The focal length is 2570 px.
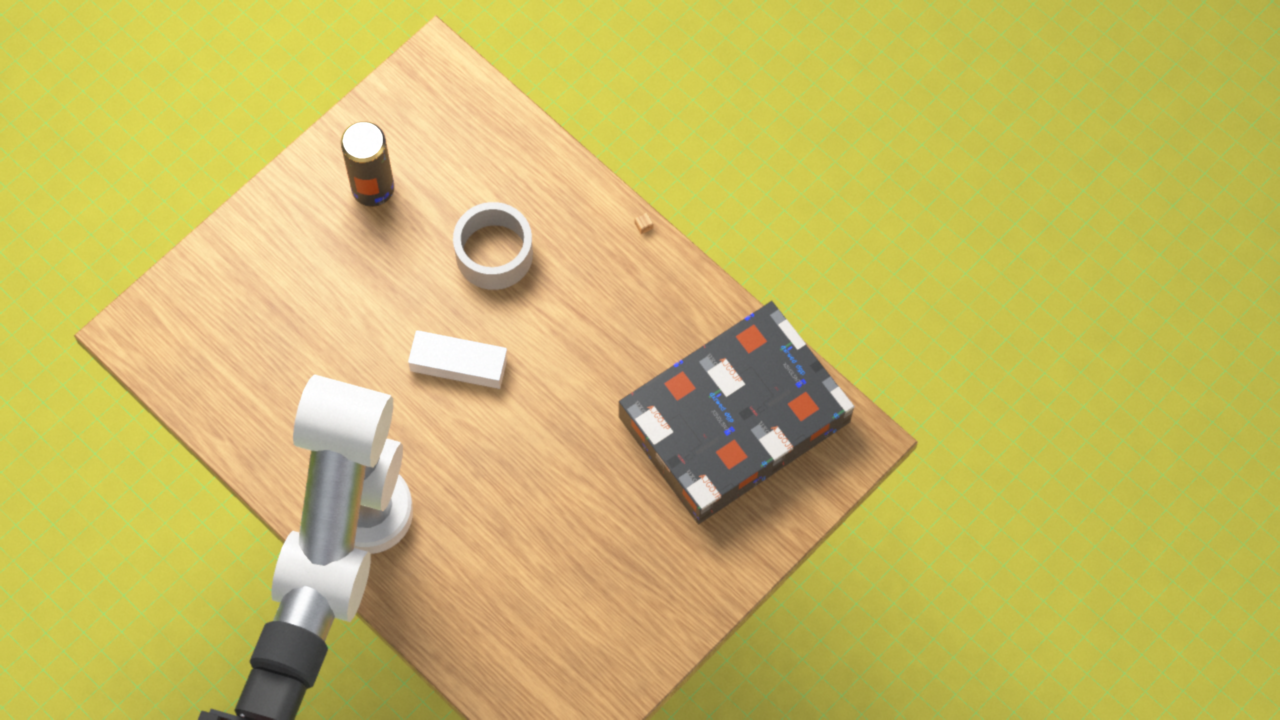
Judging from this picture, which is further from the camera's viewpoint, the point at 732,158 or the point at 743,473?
the point at 732,158

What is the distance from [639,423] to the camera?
9.729ft

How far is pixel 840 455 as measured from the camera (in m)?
3.013

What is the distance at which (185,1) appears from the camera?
13.667ft

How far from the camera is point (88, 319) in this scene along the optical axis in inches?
156.13

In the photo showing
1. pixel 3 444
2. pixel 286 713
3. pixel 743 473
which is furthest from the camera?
pixel 3 444

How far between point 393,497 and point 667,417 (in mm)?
328

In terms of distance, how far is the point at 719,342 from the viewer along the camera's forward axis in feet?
9.849

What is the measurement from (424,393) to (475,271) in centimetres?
15.6

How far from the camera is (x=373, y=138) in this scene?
3.007m

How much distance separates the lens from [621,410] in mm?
2990

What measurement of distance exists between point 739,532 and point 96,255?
1.452 metres

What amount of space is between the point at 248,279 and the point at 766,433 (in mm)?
654

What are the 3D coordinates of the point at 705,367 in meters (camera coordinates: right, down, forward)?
(0.076, 0.009, 2.991)

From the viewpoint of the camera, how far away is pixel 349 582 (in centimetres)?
270.7

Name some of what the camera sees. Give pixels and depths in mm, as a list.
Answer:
- can (367, 163): 3005 mm
- box (735, 411): 2972 mm

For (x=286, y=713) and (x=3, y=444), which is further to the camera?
(x=3, y=444)

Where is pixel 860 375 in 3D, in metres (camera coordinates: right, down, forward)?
(0.338, 0.024, 3.943)
